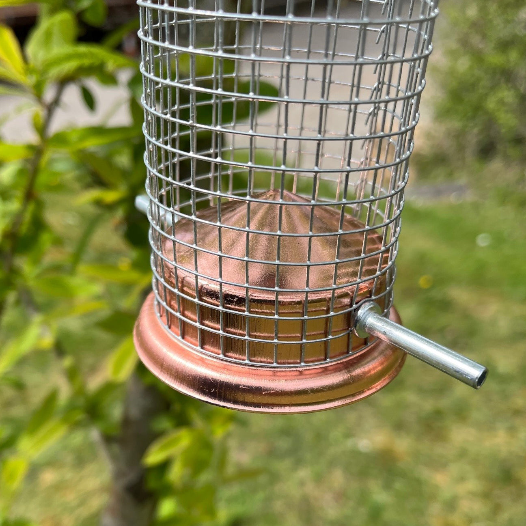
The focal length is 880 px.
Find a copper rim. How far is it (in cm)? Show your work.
Pixel: (264, 378)
Edges: (142, 361), (386, 384)
Size in the image = sqrt((386 - 142)^2 + (384 - 361)^2) = 245 px
Actual size: about 6.3 cm
Depth = focal length * actual size / size in the image = 880 * 6.3 / 245 = 22.6 cm
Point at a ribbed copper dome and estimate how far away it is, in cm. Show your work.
Pixel: (267, 279)
Edges: (166, 280), (382, 275)
Size in the image = sqrt((382 - 166)^2 + (280 - 275)^2) = 216 px
Actual size: about 5.6 cm
Depth = focal length * actual size / size in the image = 880 * 5.6 / 216 = 22.8 cm
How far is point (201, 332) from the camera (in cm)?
23.1
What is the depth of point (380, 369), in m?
0.230
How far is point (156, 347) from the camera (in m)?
0.235
